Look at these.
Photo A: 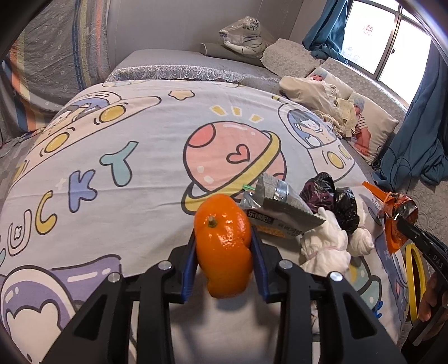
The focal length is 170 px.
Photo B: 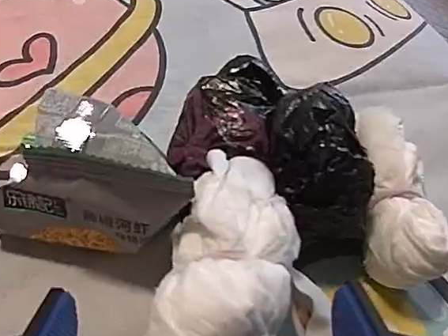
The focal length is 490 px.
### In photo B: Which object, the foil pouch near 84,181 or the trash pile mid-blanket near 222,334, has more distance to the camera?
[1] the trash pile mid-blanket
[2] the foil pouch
2

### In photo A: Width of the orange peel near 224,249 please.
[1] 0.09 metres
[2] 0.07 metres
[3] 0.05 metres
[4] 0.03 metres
4

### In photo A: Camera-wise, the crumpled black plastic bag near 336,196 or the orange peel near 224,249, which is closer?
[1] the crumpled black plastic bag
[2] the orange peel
2

